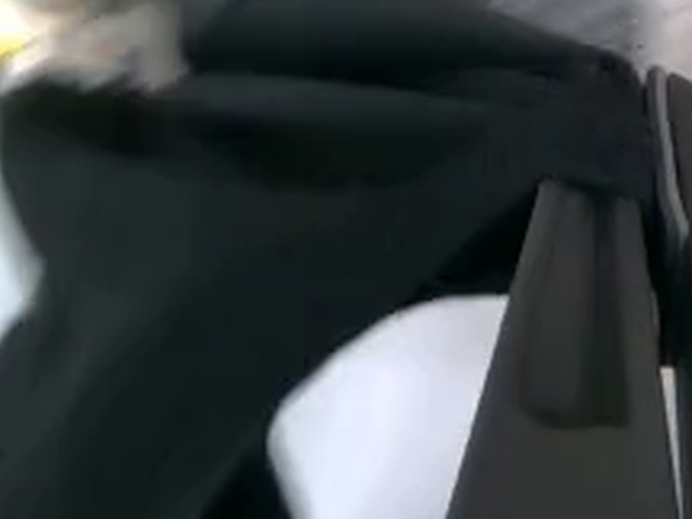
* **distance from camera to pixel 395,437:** 94 cm.
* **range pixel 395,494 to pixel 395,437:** 5 cm.
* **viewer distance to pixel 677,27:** 72 cm.
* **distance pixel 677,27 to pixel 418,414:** 42 cm.
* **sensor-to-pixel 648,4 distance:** 76 cm.
